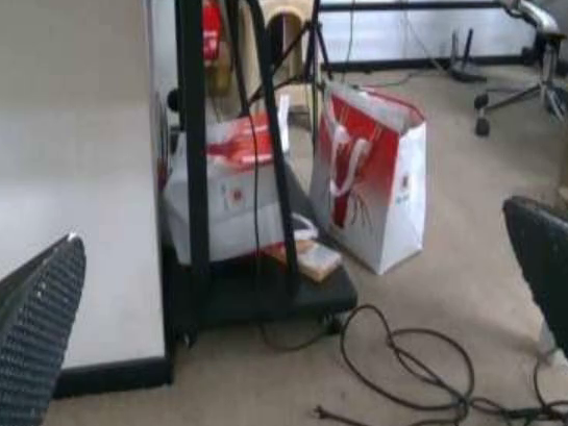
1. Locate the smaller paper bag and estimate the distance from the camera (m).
(x=373, y=184), 1.28 metres
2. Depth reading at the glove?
I can't find the glove in this picture.
